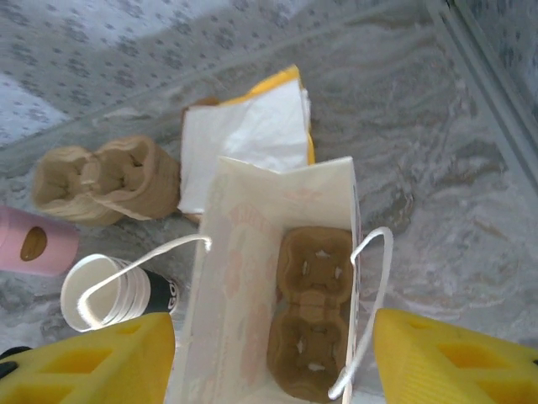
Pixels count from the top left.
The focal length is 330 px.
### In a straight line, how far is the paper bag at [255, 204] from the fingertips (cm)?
24.5 cm

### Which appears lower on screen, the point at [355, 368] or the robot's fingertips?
the point at [355, 368]

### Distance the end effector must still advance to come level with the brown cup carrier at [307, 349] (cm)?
24.5 cm

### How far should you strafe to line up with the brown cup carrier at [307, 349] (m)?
right by 0.050 m

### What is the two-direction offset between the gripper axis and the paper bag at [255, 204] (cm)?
left by 1.5 cm; down by 7.3 cm

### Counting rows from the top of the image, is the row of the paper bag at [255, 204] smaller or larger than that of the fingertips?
smaller

